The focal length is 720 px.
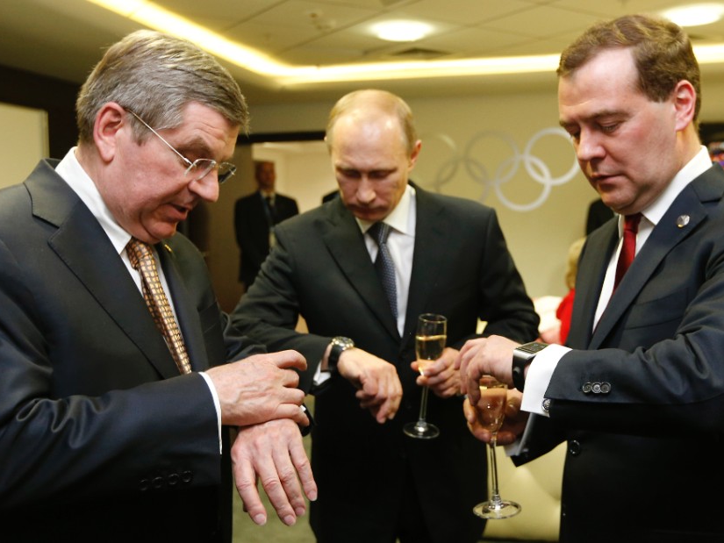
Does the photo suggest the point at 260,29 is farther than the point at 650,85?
Yes

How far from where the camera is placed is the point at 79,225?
4.77 ft

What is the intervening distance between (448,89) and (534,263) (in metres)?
2.33

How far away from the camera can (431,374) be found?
2.12 metres

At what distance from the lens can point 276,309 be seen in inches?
100

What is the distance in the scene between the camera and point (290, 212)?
30.7ft

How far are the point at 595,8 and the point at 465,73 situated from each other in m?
2.34

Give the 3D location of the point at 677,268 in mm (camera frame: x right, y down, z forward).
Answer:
(682, -6, 1549)

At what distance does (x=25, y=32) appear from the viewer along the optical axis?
5043 mm

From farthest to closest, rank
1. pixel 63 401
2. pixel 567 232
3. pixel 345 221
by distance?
pixel 567 232 > pixel 345 221 > pixel 63 401

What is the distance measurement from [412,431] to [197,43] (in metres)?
4.76

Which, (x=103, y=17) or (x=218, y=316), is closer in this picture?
(x=218, y=316)

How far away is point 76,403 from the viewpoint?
4.13 feet

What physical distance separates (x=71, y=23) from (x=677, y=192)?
14.4 feet

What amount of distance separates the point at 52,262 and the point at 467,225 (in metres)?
1.51

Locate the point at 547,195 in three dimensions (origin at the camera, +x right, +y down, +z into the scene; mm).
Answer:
(2201, -907, 8522)

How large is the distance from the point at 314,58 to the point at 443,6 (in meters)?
2.19

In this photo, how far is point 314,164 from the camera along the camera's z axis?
951cm

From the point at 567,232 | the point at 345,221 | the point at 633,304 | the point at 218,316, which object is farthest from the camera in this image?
the point at 567,232

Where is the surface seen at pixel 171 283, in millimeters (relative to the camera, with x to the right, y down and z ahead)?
(-449, 29, 1700)

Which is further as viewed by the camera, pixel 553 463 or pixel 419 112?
pixel 419 112

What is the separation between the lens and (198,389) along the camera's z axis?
133 cm

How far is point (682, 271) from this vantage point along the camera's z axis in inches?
60.4
